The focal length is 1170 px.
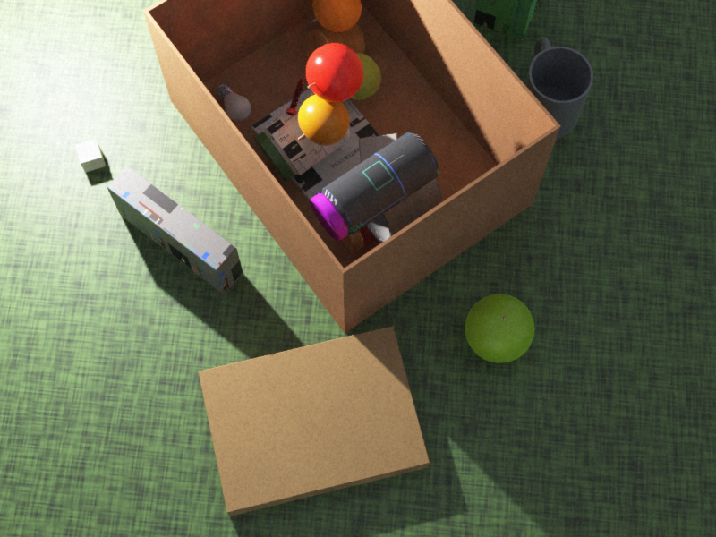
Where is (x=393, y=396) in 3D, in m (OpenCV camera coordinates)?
(0.042, 0.154, 1.394)

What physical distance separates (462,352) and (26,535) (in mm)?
564

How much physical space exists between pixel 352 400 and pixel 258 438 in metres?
0.120

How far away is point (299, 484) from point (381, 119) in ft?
1.639

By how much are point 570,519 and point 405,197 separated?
42.7 cm

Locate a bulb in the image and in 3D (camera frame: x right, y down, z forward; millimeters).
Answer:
(234, 104), at (-160, -214, 1520)

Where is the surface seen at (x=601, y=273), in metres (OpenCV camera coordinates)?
(0.310, 0.006, 1.480)

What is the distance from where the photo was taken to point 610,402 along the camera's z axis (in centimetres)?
142.2

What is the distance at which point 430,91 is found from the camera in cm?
156.5

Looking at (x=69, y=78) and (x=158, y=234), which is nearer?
(x=158, y=234)

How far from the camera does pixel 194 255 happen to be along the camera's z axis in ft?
4.583

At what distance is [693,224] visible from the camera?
1503 millimetres

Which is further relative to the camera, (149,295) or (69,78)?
(69,78)

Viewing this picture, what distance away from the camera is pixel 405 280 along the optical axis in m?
1.429

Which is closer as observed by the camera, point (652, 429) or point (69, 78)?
point (652, 429)

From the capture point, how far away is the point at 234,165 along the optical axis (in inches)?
56.14

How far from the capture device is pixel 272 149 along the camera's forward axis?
1445 millimetres

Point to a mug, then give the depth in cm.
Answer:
(559, 82), 155.2 cm

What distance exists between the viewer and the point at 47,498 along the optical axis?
1.380m
